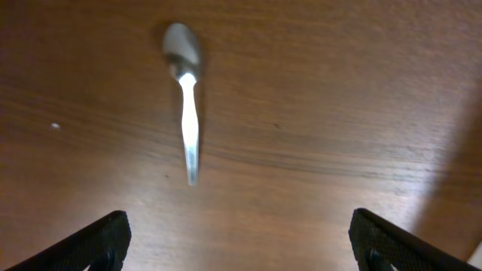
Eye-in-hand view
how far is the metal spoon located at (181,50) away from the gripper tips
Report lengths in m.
Approx. 0.133 m.
